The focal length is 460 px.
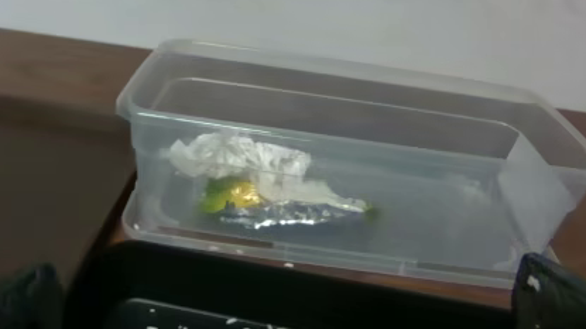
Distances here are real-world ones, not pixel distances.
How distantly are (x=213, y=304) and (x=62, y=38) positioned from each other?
1.571 ft

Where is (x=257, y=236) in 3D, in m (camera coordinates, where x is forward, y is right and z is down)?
(0.335, -0.026, 0.051)

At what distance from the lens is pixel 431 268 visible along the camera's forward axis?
1.104ft

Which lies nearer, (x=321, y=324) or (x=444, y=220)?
(x=321, y=324)

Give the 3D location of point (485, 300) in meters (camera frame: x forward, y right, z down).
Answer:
(0.326, 0.132, 0.093)

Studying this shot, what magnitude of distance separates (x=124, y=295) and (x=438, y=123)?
28.6 cm

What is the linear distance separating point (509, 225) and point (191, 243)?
0.850 ft

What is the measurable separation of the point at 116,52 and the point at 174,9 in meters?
0.10

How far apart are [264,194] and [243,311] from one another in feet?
0.27

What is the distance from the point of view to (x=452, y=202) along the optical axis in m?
0.40

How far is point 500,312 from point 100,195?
0.28 meters

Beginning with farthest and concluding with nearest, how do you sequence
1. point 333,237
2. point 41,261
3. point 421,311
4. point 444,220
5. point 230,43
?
point 230,43 → point 444,220 → point 333,237 → point 41,261 → point 421,311

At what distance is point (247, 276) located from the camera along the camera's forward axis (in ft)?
0.90

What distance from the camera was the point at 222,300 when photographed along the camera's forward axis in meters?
0.28

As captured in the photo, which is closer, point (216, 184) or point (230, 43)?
point (216, 184)

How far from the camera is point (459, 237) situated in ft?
1.21

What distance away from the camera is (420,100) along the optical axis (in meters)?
0.40

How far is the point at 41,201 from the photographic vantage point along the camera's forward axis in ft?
1.11

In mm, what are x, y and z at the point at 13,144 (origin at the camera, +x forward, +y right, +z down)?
(388, -243, -17)

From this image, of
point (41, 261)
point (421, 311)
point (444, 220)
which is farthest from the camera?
point (444, 220)

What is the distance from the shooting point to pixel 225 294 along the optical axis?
278 mm

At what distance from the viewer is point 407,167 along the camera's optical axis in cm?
32.6

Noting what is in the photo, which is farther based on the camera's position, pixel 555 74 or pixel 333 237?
pixel 555 74
